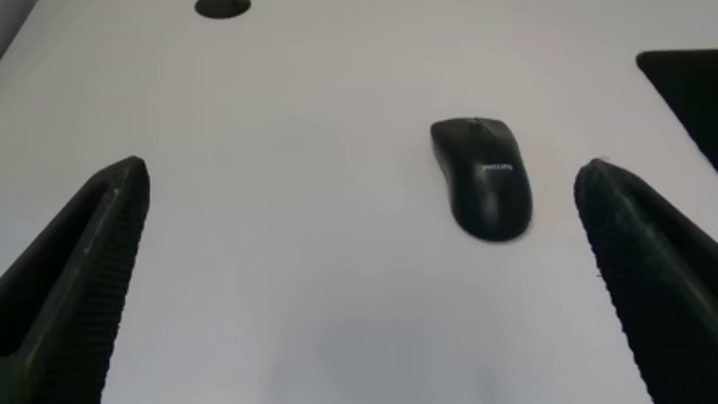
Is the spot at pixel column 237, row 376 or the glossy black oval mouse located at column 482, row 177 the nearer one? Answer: the spot at pixel column 237, row 376
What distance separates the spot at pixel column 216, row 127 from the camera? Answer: 46 cm
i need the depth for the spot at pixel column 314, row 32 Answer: 56 cm
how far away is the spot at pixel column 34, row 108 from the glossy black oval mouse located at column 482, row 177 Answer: 37 cm
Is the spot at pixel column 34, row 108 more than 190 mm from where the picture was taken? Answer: yes
